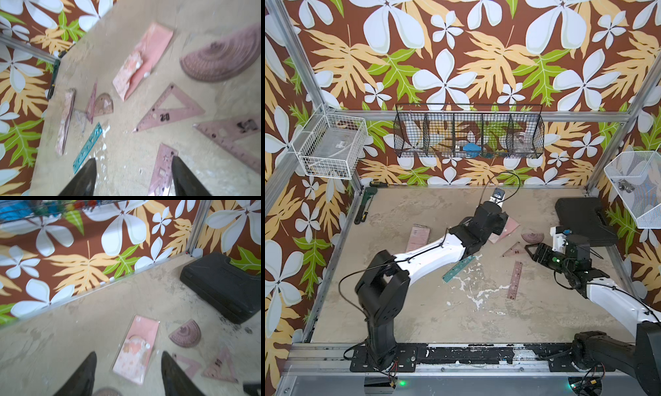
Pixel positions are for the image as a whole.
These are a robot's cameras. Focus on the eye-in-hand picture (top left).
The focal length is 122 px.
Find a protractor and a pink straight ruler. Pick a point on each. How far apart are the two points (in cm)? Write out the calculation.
Protractor: at (223, 56), depth: about 16.5 cm
Pink straight ruler: at (163, 168), depth: about 18.4 cm
Offset in the image plane: about 17.0 cm
Depth offset = 18.4 - 16.5 = 1.9 cm
Total distance = sqrt(offset in the image plane^2 + depth offset^2) = sqrt(17.0^2 + 1.9^2) = 17.1 cm
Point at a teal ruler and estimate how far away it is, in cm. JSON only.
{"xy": [90, 145], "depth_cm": 32.5}
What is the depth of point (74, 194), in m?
0.063
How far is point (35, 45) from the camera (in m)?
0.695
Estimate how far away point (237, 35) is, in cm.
15.9
